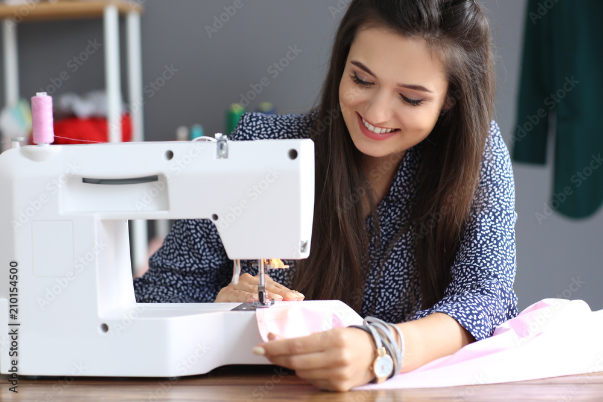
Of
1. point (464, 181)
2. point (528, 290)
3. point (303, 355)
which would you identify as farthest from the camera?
point (528, 290)

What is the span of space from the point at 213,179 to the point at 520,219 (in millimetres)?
2373

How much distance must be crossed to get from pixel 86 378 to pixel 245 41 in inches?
94.5

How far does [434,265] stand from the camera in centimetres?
150

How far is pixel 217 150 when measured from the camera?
1.04 metres

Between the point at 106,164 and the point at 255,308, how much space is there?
360 mm

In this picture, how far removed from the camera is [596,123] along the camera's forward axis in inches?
90.3

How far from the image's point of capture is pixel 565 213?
2475mm

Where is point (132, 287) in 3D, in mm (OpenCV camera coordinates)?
(-318, 163, 1150)

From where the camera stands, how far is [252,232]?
103 centimetres

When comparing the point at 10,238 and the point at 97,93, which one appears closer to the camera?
the point at 10,238

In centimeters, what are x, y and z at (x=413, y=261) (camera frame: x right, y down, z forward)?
(28, 15, 154)

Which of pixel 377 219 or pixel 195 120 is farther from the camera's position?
pixel 195 120

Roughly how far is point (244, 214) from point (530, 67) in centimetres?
196

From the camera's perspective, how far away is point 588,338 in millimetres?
1054

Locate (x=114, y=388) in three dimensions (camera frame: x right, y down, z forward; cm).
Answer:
(-30, 30, 98)

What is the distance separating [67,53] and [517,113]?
2.32 metres

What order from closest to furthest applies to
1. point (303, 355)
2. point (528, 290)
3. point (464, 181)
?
point (303, 355) < point (464, 181) < point (528, 290)

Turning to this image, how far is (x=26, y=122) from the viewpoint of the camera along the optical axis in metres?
3.00

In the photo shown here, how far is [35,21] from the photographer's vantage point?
10.8ft

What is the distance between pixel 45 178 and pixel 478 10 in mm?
1002

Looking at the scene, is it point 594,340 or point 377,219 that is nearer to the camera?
point 594,340

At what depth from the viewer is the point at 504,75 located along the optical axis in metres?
2.95
